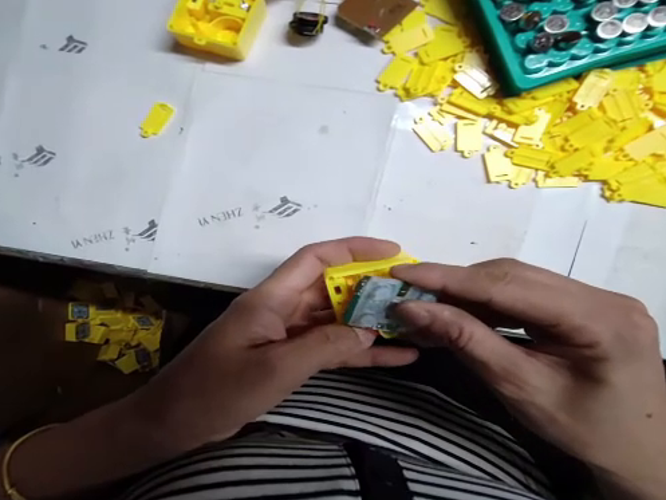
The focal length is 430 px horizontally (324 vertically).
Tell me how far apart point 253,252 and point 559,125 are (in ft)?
0.661

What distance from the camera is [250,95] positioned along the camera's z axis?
0.863 feet

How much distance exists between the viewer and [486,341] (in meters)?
0.166

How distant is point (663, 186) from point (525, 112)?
9.5 cm

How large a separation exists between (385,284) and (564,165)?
0.159m

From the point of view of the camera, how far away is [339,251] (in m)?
0.198

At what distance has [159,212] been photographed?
0.270 metres

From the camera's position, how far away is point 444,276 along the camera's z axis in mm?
166

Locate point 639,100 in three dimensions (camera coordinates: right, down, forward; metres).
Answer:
(0.163, -0.106, 0.241)

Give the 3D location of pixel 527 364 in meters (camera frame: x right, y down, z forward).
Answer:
(0.070, 0.055, 0.161)

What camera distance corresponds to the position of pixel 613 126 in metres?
0.243

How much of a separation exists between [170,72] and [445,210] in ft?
0.669

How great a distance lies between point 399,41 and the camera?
0.829 feet

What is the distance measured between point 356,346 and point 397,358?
0.026 m

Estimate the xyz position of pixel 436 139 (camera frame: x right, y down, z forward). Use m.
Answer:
(0.060, -0.086, 0.257)

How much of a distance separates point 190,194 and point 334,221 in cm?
9.4

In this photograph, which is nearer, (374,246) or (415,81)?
(374,246)

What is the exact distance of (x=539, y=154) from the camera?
254 mm

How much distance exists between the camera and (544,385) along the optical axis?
0.157 m
